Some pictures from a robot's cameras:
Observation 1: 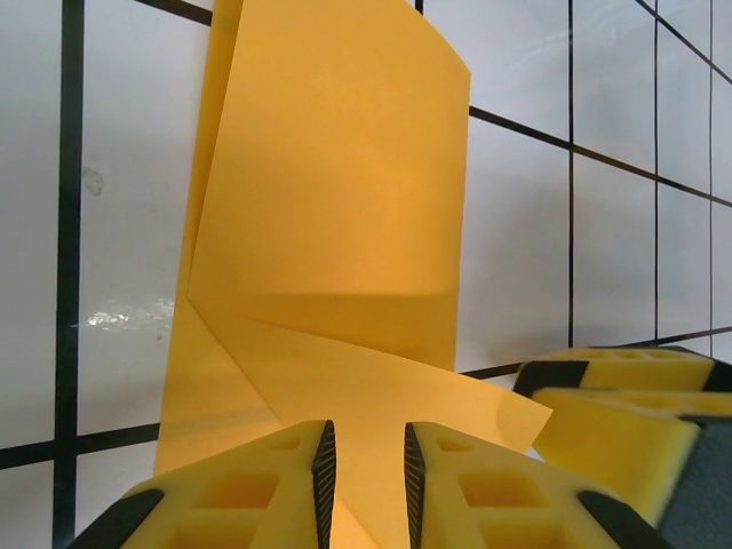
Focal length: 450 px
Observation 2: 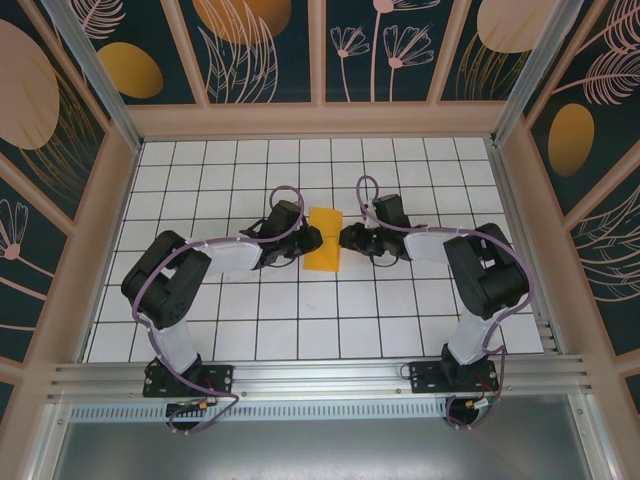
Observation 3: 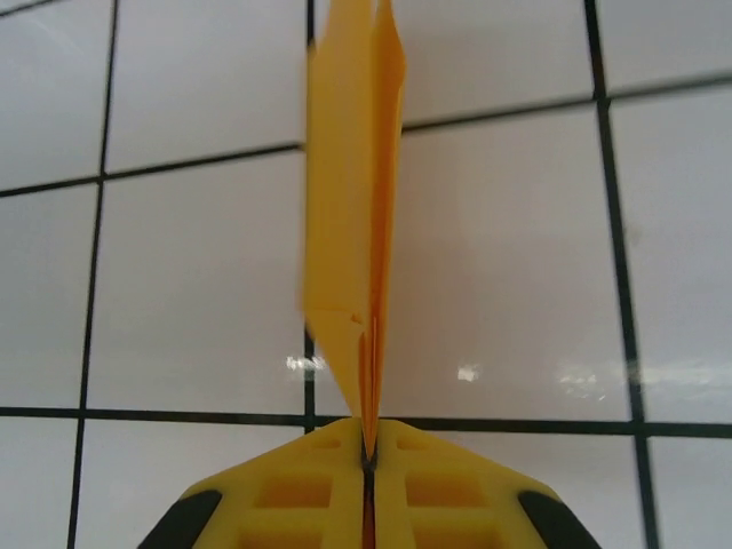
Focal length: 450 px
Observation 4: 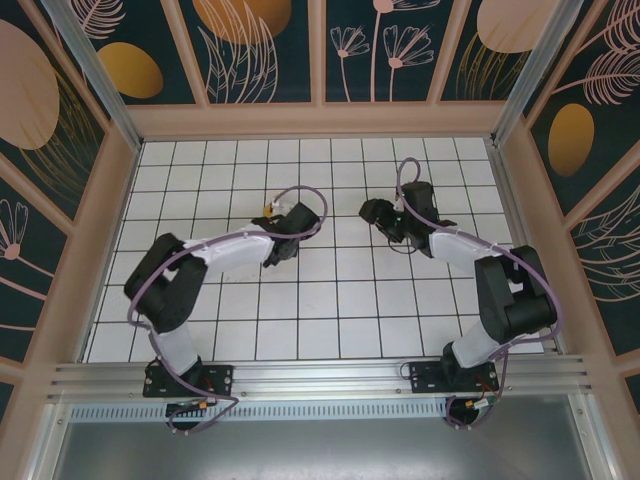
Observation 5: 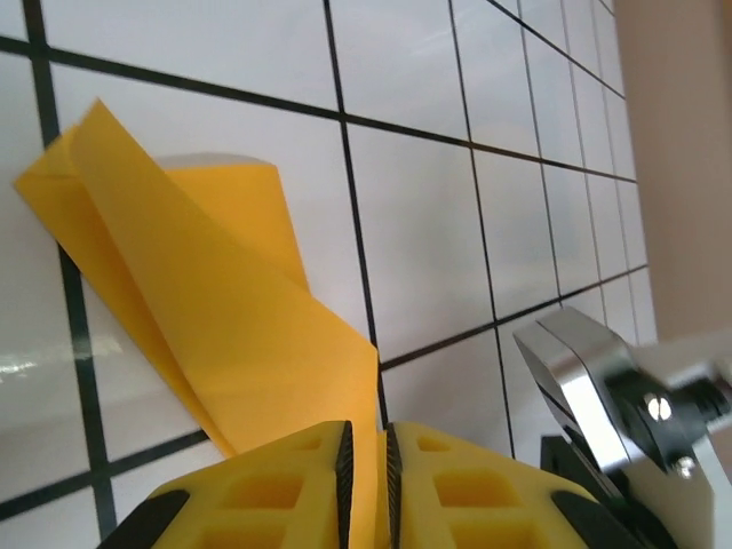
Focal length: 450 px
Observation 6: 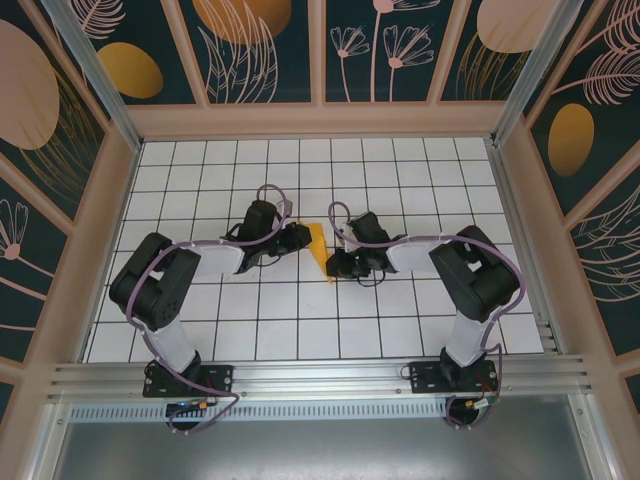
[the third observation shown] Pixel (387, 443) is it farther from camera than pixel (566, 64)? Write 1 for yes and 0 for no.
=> 0
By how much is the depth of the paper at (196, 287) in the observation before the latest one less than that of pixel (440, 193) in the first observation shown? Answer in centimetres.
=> 3.8 cm
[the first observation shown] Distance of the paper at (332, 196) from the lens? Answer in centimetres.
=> approximately 13.3 cm
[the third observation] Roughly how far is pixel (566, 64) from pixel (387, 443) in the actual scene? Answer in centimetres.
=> approximately 13.5 cm
